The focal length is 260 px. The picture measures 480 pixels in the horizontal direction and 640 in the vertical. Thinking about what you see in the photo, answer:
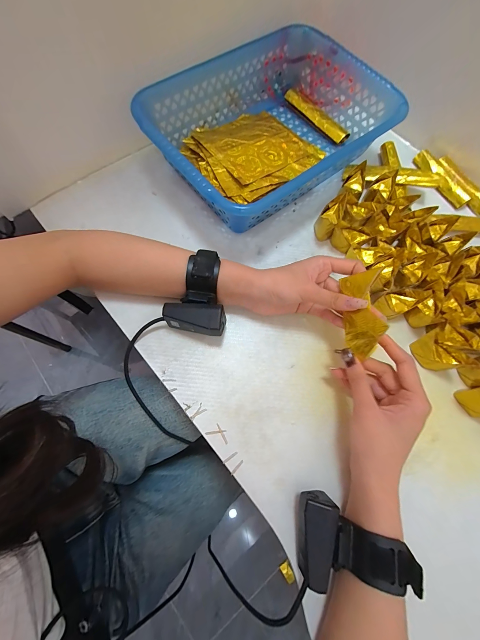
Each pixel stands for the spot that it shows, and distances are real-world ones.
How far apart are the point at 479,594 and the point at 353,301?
0.312m

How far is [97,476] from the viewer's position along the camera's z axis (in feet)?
0.885

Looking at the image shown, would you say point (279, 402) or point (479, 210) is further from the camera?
point (479, 210)

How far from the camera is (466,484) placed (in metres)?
0.283

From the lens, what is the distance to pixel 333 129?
0.430 m

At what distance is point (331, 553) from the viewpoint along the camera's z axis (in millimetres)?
229

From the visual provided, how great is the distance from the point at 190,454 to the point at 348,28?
0.897m

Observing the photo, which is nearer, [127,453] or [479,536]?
[479,536]

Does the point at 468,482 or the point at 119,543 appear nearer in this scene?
the point at 468,482

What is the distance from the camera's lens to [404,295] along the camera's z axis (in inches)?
13.09

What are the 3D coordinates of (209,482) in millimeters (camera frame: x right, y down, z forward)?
(-56, 294, 467)

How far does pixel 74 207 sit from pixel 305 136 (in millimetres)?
386

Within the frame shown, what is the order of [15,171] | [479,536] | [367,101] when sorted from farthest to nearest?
[367,101]
[15,171]
[479,536]

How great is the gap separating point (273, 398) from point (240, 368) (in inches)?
2.01

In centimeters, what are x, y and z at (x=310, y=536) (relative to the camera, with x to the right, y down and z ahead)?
(6.4, 19.7, 23.6)

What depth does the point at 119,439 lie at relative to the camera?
0.381m

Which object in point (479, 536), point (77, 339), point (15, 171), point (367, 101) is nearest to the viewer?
point (479, 536)

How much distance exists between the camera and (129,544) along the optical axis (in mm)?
397

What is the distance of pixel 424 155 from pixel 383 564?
1.775ft

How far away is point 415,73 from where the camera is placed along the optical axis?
579mm

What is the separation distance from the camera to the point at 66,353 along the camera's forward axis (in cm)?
101.7

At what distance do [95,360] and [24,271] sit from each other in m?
0.916

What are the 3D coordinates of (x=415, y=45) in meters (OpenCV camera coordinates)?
(0.364, -0.569, 0.537)
